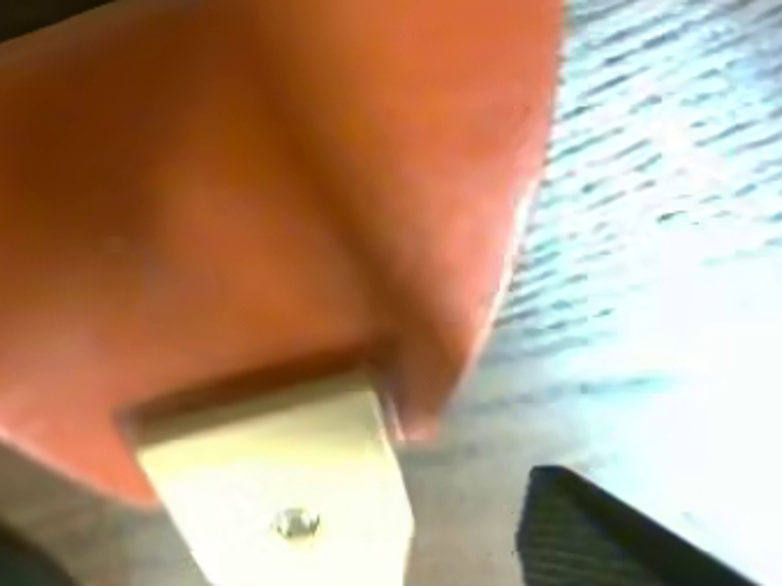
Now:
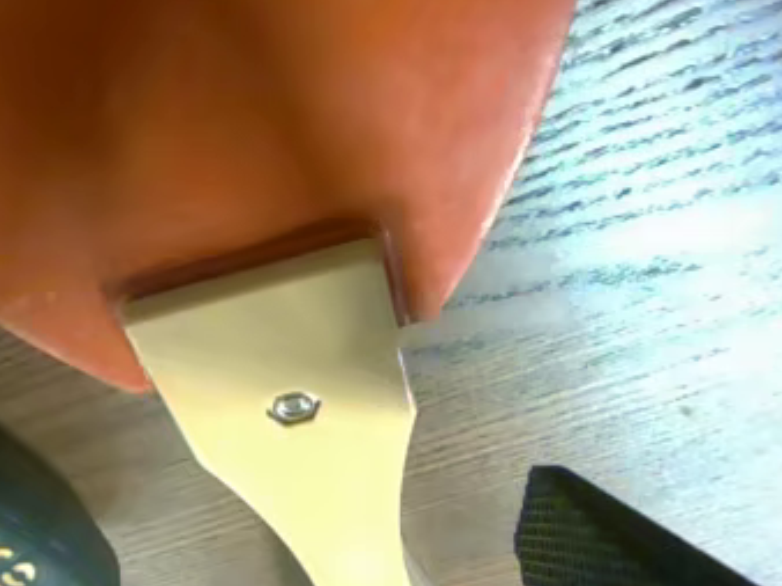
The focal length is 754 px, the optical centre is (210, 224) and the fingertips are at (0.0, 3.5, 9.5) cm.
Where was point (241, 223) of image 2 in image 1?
[244, 358]
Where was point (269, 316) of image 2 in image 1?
[271, 438]
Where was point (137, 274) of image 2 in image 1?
[145, 399]
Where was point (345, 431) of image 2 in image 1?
[347, 542]
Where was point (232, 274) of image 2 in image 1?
[235, 402]
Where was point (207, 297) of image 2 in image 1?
[212, 422]
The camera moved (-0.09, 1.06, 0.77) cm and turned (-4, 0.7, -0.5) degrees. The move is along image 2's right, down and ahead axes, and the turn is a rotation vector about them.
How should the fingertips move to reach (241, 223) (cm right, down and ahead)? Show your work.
Match in image 1: (244, 358)
Lens distortion: small
With the camera's turn undone = (244, 358) rotated by (4, -0.7, 0.5) degrees = (234, 304)
Parallax in y = 304 - 223 = 81 px
Pixels from centre = 304 - 224 = 80 px
Depth = (focal length * move down - pixels from centre * move ahead) / parallax = (754 * 1.06 - 80 * 0.77) / 81 = (799.24 - 61.6) / 81 = 737.64 / 81 = 9.1 cm
Right of the camera = (x - centre x) * depth / focal length = (241 - 210) * 9.1 / 754 = 0.4 cm
Down from the camera = (y - centre y) * depth / focal length = (223 - 224) * 9.1 / 754 = 0.0 cm
From the fingertips = (right, down, depth) - fingertips = (0.4, 0.0, 9.1) - (0.0, 3.5, 9.5) = (0.4, -3.5, -0.4) cm
If I closed now, would that point be between the fingertips? no
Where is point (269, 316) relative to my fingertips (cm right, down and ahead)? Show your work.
Match in image 1: (271, 438)
Lens distortion: small
With the camera's turn undone = (271, 438) rotated by (4, -0.7, 0.5) degrees = (259, 382)
Parallax in y = 382 - 316 = 66 px
Pixels from centre = 382 - 224 = 158 px
Depth = (focal length * move down - pixels from centre * move ahead) / parallax = (754 * 1.06 - 158 * 0.77) / 66 = (799.24 - 121.66) / 66 = 677.58 / 66 = 10.3 cm
Right of the camera = (x - centre x) * depth / focal length = (269 - 210) * 10.3 / 754 = 0.8 cm
Down from the camera = (y - centre y) * depth / focal length = (316 - 224) * 10.3 / 754 = 1.3 cm
From the fingertips = (right, down, depth) - fingertips = (0.8, 1.3, 10.3) - (0.0, 3.5, 9.5) = (0.8, -2.2, 0.8) cm
If I closed now, would that point be between the fingertips? no
